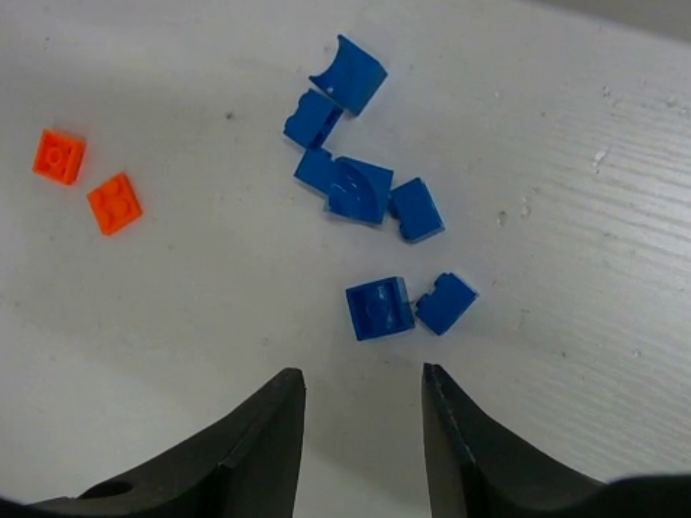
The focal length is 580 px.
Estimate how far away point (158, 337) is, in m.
0.193
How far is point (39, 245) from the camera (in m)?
0.206
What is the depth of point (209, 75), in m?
0.186
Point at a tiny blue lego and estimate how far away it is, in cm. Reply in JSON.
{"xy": [377, 304], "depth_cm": 16.5}
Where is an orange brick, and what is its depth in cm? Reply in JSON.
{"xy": [113, 200], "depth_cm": 19.5}
